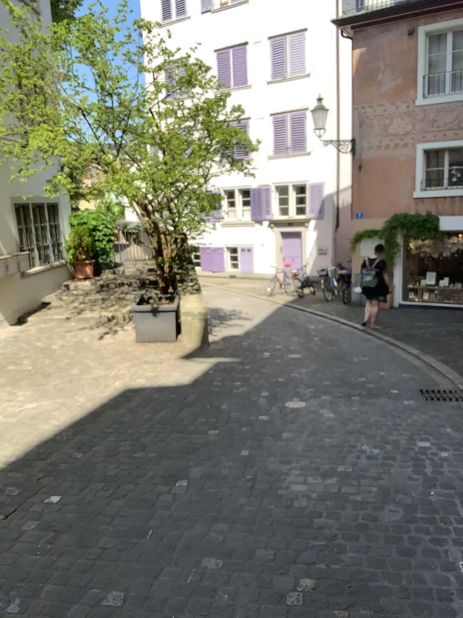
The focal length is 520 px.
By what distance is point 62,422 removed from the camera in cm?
457

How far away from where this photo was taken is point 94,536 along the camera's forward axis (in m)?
2.73

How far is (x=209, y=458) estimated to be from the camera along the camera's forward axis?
367 cm

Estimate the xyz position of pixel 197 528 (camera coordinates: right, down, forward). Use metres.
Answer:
(-0.18, 1.17, 2.76)

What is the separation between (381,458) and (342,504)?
726 millimetres

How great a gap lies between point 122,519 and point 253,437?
1.41 m

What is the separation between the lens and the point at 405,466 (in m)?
3.42

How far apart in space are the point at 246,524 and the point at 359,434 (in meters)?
1.54

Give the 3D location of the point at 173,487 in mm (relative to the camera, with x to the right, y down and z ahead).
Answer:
(-367, 1124, 3244)

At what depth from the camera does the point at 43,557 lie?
8.39ft

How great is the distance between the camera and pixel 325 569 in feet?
7.72

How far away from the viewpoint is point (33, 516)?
117 inches

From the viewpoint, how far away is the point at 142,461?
3670mm

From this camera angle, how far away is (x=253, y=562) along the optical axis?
244cm

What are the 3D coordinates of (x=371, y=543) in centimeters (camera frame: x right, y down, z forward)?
(68, 116, 255)
